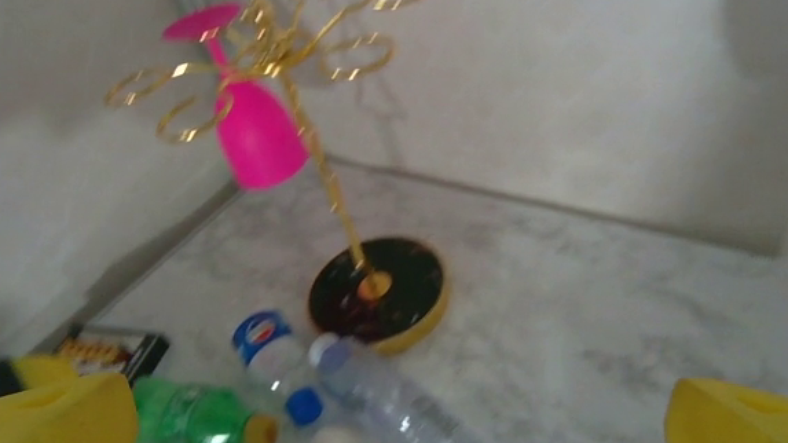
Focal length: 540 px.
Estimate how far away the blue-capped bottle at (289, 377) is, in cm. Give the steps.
Physical span ≈ 11.8 cm
Edges: (245, 319), (319, 416)
Span in the image = √((319 - 245)² + (416 - 319)²) = 122 px
Depth = focal length · physical span / span in the image = 540 · 11.8 / 122 = 52.2 cm
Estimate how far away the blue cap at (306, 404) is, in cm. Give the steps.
Physical span ≈ 3.1 cm
Edges: (289, 415), (319, 397)
Span in the image = √((319 - 289)² + (415 - 397)²) = 35 px
Depth = focal length · physical span / span in the image = 540 · 3.1 / 35 = 47.8 cm
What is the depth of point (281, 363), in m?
0.494
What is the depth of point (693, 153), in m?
0.494
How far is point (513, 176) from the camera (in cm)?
64.6
